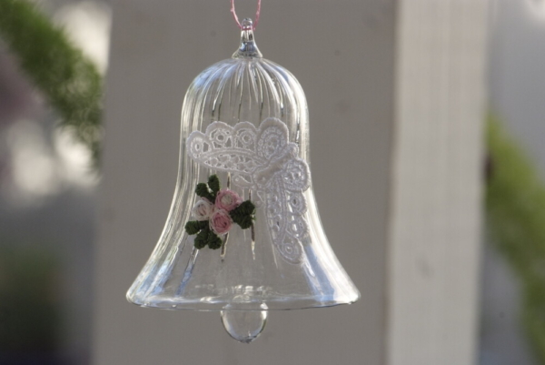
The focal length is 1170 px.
Find the distance between the crystal bell ornament and the camera. (Unit: cm) Round it. Tell me briefly.
Answer: Somewhere near 32 centimeters.
Give the 3D distance separating the crystal bell ornament at (244, 202) and the white lace at (261, 174). (Unit: cm) Round it. Tell me briefly.
Answer: Somewhere around 1 centimeter.
How far away does the green foliage sprig sit from the point where this was shot? (Unit: cm) Round it. Answer in a sentence.
Answer: I'd estimate 32 centimeters.
Report the depth value at the white lace. (Unit: cm) Round it. Answer in a sentence.
Answer: It's roughly 33 centimeters from the lens.
Depth of the spot at (374, 63) from the viewer? (Unit: cm) Round it. Answer in a sentence.
Answer: I'd estimate 44 centimeters.
How far are the spot at (430, 65) and the green foliage sprig at (206, 225) from each other? (Unit: cm) Round it. Tell me briefly.
Answer: approx 16 centimeters
Estimate how far from the lens the spot at (238, 214) is. (Unit: cm) Round it. Tell me briefly.
Answer: 32 centimeters from the camera.
